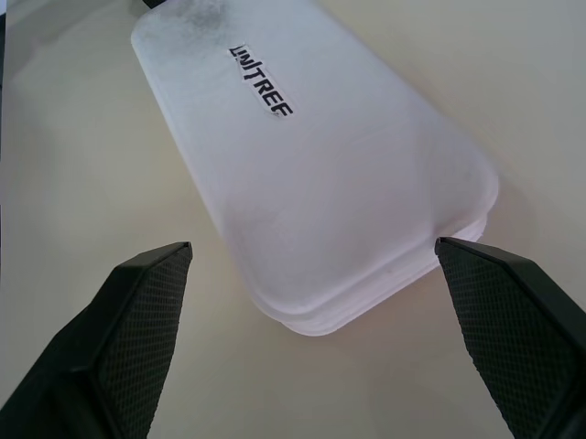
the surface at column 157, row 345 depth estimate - 3.0 inches
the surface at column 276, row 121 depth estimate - 5.1 inches
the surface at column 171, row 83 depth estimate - 6.2 inches
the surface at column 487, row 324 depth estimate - 3.0 inches
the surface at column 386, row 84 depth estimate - 5.1 inches
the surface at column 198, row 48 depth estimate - 6.5 inches
